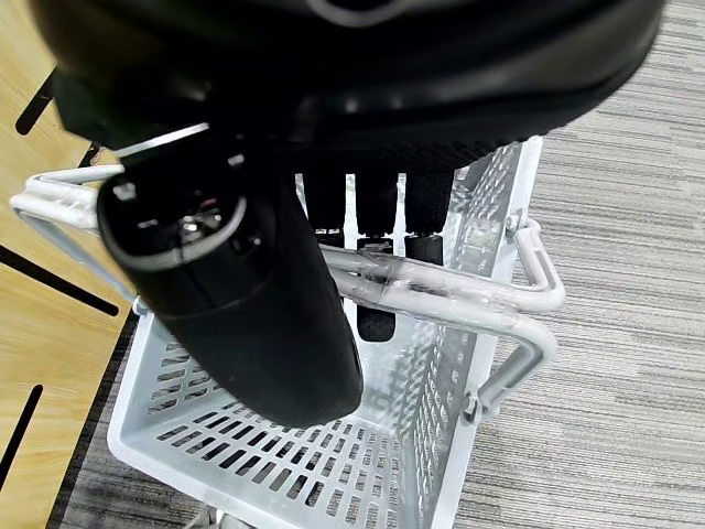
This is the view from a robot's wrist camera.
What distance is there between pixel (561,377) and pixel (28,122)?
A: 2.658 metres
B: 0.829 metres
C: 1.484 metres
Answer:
B
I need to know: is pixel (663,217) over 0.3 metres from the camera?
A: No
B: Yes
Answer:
B
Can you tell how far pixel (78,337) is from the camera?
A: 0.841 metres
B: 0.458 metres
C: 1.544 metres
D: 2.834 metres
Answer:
B
